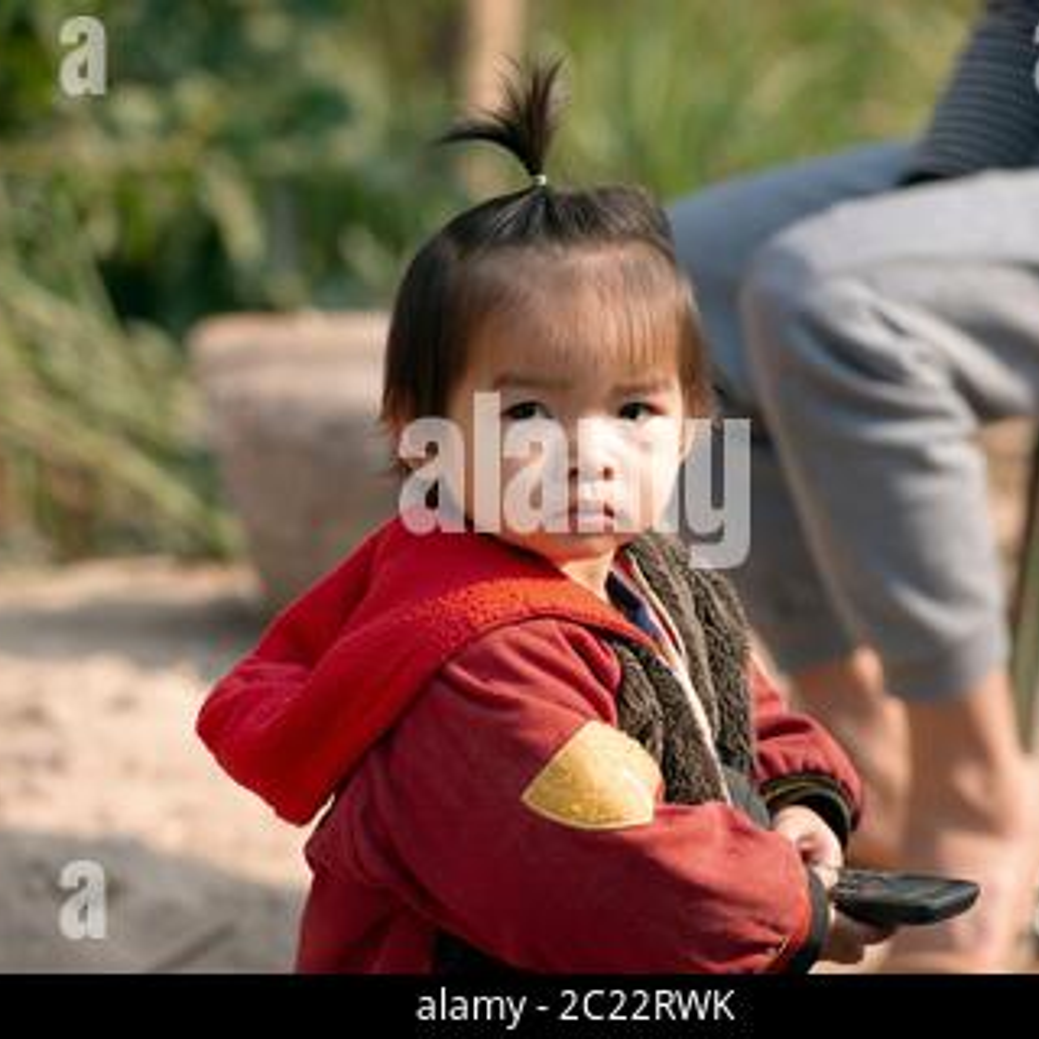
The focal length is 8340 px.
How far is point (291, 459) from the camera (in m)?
6.02
